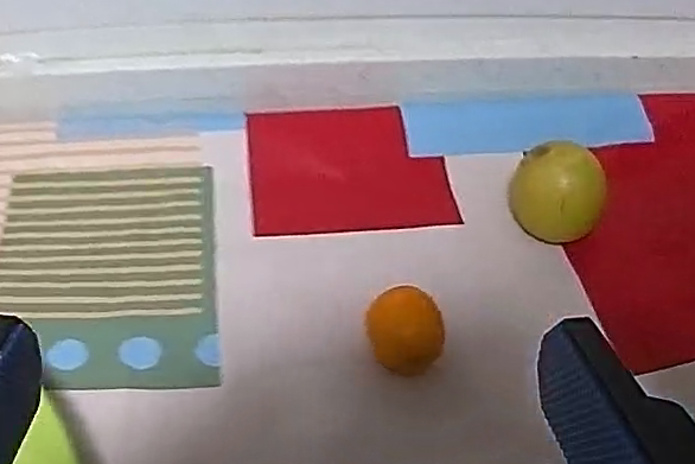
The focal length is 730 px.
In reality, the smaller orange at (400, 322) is 3.0 cm wide.
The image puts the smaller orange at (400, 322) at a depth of 27.8 cm.
